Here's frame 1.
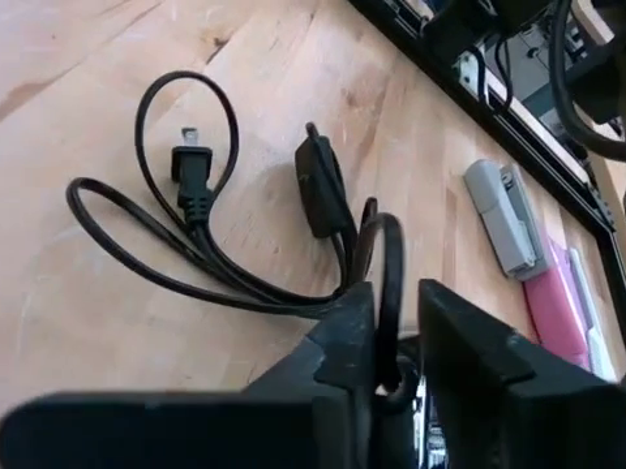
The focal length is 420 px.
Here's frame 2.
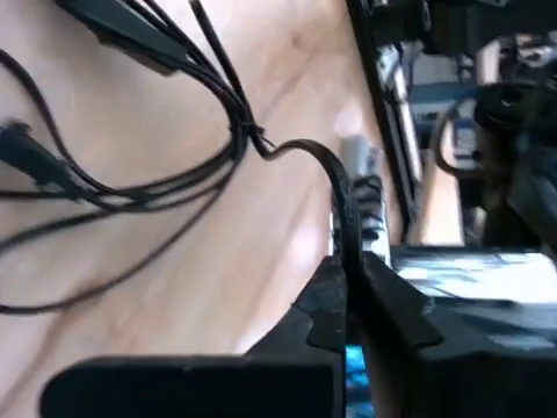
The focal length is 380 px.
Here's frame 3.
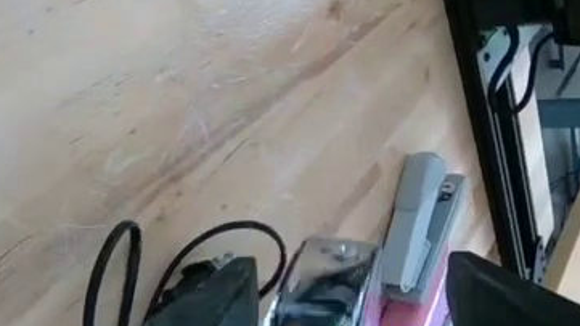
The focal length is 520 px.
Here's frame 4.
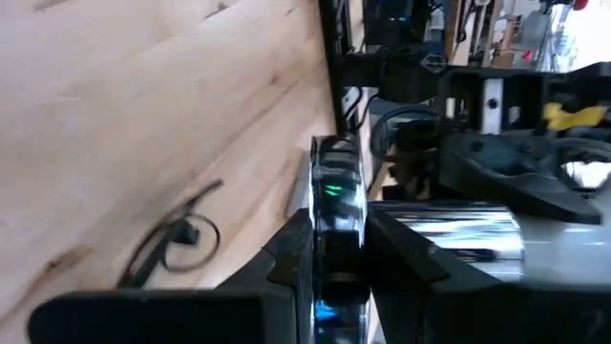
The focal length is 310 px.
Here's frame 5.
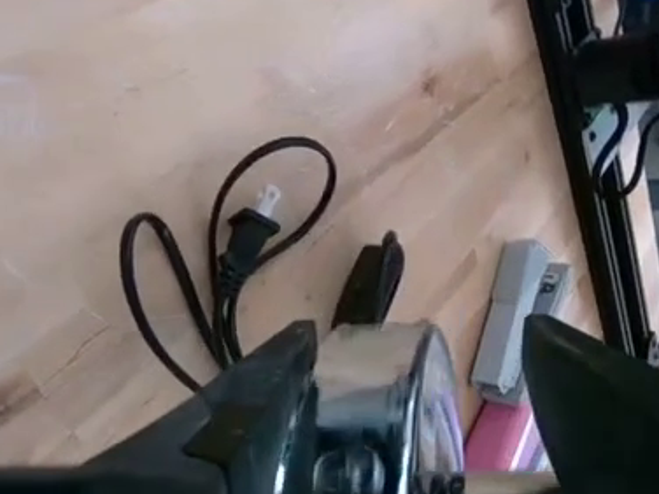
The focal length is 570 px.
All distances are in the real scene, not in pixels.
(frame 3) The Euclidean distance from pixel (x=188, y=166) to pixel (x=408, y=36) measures 24.0 cm.
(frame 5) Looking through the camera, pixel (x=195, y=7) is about 24.4 cm away.
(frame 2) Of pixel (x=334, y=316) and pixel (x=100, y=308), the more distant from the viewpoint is pixel (x=100, y=308).
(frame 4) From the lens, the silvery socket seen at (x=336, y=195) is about 9.4 cm away.
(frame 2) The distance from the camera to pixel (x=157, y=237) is 23.1 cm.
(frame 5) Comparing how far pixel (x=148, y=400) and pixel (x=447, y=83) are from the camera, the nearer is pixel (x=148, y=400).
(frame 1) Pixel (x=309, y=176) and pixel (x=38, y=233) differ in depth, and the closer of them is pixel (x=38, y=233).
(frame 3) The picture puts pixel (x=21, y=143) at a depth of 20.9 cm.
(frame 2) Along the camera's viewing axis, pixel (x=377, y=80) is 51.1 cm out.
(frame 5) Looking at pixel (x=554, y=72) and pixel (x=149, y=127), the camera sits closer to pixel (x=149, y=127).
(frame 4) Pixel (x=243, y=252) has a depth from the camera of 41.9 cm.
